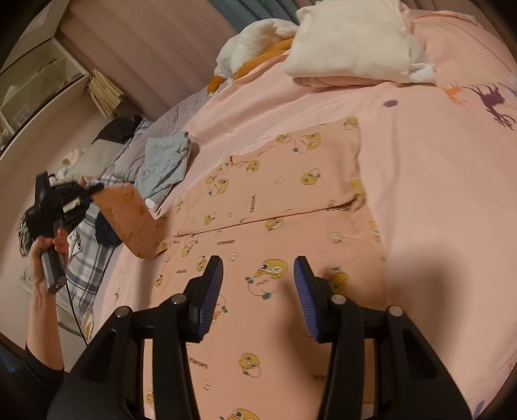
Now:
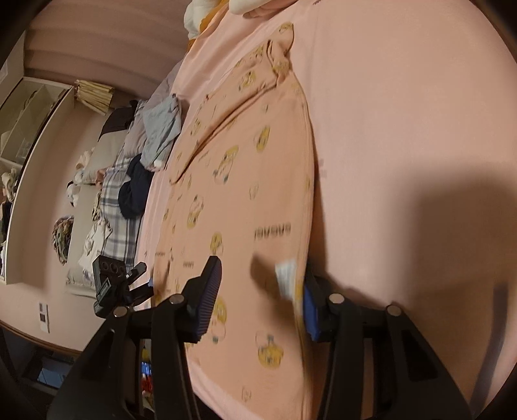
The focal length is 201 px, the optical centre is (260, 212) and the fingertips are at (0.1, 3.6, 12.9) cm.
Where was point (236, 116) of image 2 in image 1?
[282, 216]
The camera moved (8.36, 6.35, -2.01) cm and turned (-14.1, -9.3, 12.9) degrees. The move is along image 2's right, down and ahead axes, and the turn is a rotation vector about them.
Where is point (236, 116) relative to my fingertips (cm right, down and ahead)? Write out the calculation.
Same point in image 1: (282, 216)
Lens distortion: small
Corrected for the turn = (282, 216) rotated by (14.1, 9.3, -12.9) degrees = (312, 156)
Disparity in x = 312 - 236 = 76 px
Pixels from centre = 312 - 260 = 52 px
Depth = (focal length · move right - pixels from centre · move ahead) / disparity = (201 · 8.36 - 52 · (-2.01)) / 76 = (1680.36 - (-104.52)) / 76 = 1784.88 / 76 = 23.5 cm
Right of the camera ≈ -3.1 cm
Down from the camera ≈ -12.4 cm
From the fingertips = (right, down, depth) - fingertips = (-3.1, -12.4, 23.5) - (0.1, 3.6, 12.9) = (-3.2, -16.0, 10.6) cm
Between the fingers? no
